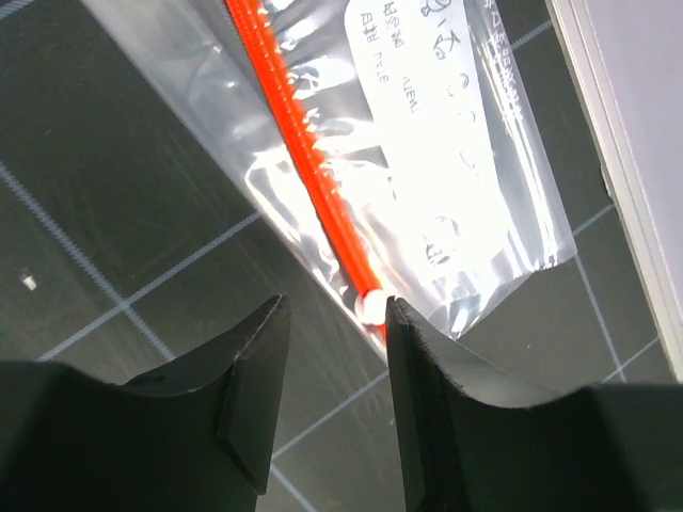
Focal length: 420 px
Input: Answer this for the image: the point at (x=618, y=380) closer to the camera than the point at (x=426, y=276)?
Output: Nope
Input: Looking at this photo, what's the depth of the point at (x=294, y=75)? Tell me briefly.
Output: About 18 centimeters from the camera.
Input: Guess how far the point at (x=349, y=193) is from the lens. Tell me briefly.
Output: Estimated at 19 centimeters.
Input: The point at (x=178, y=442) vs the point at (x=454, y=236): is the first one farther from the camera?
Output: Nope
